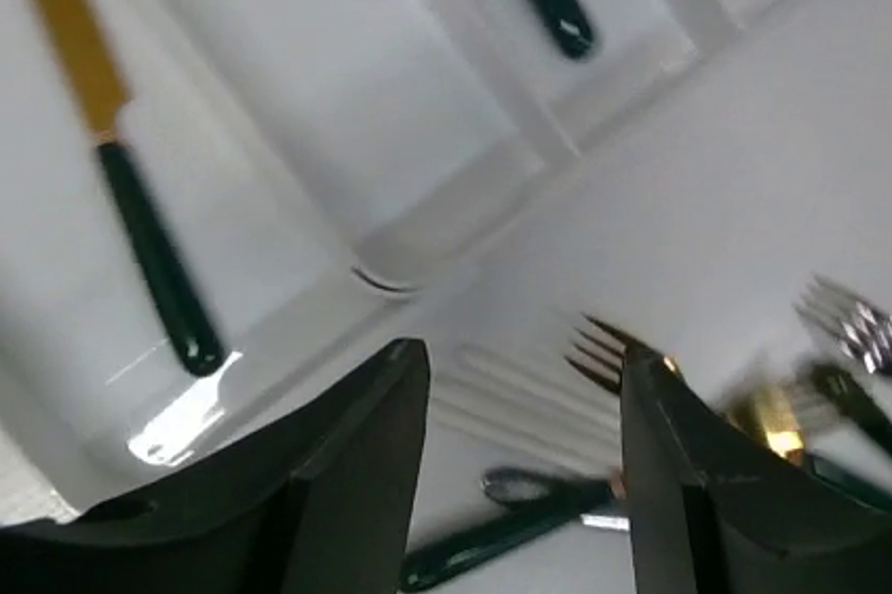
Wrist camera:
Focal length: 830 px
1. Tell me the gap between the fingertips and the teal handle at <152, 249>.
about 17 centimeters
